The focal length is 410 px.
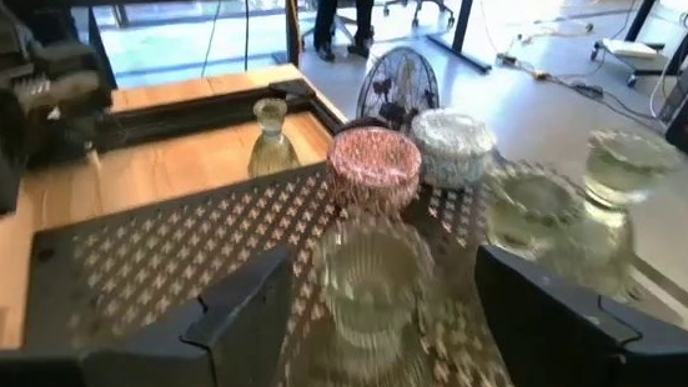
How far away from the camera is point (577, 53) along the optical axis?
3297mm

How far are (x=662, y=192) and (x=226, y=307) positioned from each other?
7.902 ft

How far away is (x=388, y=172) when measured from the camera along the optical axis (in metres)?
0.248

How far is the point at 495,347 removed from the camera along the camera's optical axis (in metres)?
0.198

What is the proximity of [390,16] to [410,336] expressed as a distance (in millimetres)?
3821

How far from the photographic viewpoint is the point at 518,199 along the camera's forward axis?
15.6cm

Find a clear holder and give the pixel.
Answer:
(370, 292)

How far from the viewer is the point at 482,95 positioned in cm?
262.4

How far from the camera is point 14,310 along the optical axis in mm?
358

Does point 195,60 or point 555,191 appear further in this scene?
point 195,60

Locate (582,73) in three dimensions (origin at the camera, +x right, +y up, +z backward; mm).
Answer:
(1804, 912, -2985)

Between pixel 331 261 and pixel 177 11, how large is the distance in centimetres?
371.0

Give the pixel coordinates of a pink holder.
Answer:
(373, 161)

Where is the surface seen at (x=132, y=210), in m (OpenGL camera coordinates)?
(-0.136, -0.011, -0.264)

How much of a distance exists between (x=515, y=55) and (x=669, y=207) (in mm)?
1797

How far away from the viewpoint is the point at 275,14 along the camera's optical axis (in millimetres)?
3311

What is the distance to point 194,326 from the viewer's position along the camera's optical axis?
6.3 centimetres

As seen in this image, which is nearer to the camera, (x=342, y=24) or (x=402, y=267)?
(x=402, y=267)

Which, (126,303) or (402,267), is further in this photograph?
(126,303)
